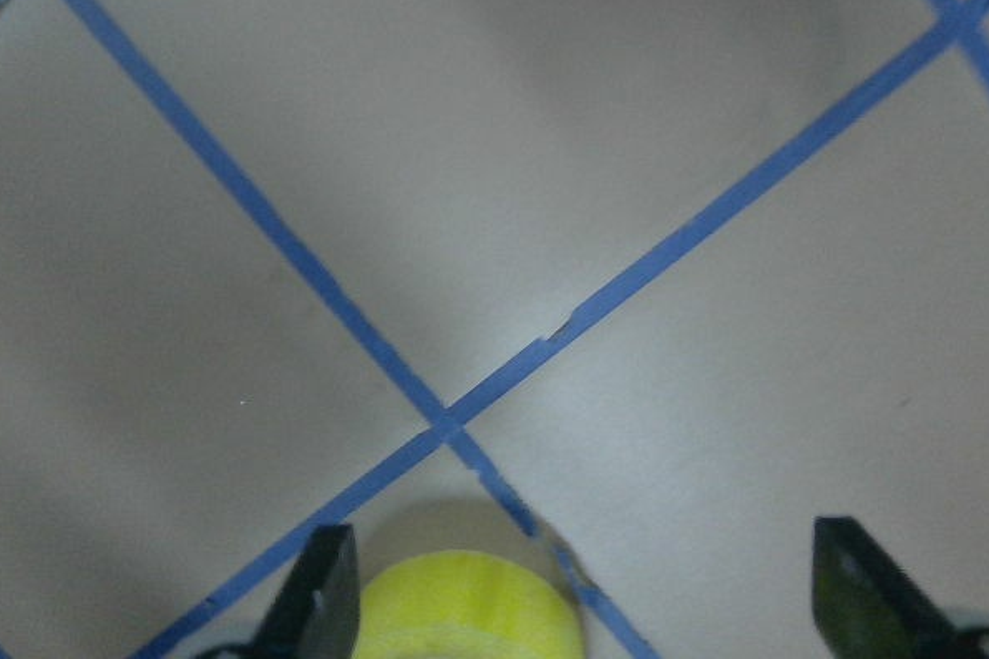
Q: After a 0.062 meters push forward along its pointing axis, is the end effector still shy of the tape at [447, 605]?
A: Yes.
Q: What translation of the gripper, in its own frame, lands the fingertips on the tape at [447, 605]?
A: Left by 4.2 centimeters, down by 8.7 centimeters, forward by 12.6 centimeters.
